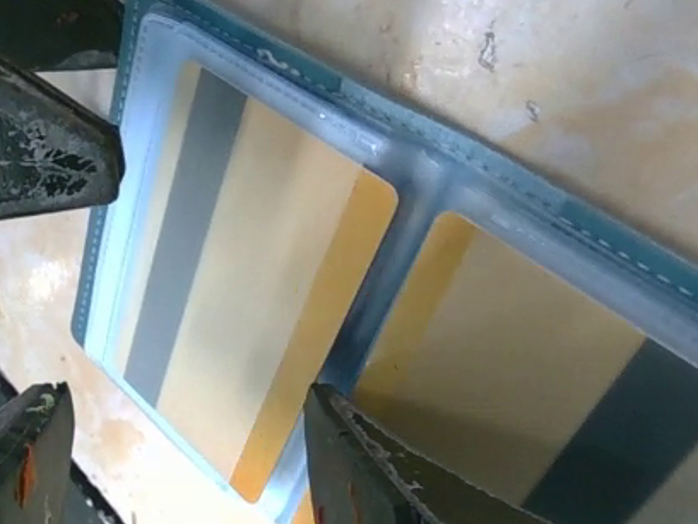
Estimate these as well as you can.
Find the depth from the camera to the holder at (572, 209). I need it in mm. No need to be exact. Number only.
120

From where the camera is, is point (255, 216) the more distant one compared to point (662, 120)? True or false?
true

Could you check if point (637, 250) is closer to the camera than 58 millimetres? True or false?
false

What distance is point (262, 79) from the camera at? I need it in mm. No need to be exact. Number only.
142

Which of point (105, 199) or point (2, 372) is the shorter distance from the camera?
point (105, 199)

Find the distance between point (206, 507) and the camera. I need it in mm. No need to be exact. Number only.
198

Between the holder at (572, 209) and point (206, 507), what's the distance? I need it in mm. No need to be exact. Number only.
130

